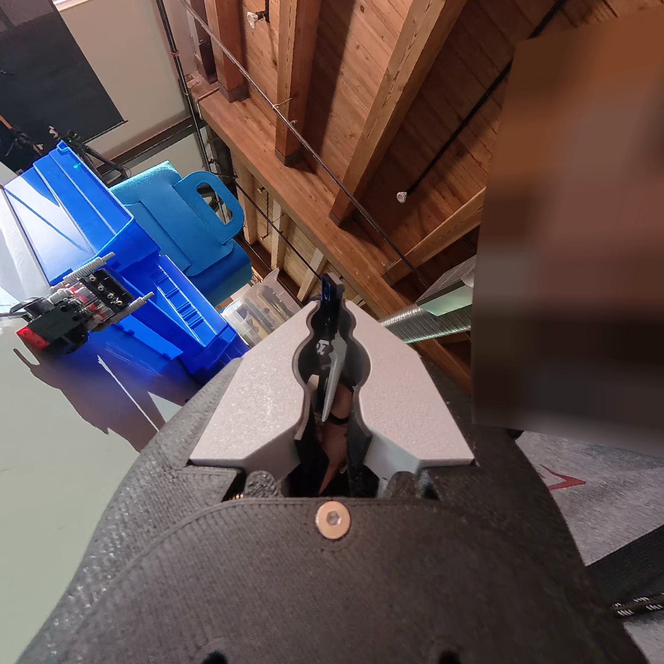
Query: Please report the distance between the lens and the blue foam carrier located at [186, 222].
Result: Looks like 0.680m.
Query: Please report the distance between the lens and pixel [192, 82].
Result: Looks like 4.131m.
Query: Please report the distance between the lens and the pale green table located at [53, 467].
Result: Looks like 0.126m.
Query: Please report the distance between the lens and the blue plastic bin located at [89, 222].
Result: Looks like 0.303m.
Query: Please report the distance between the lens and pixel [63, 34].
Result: Looks like 2.774m.
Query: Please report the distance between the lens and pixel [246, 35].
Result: Looks like 3.465m.
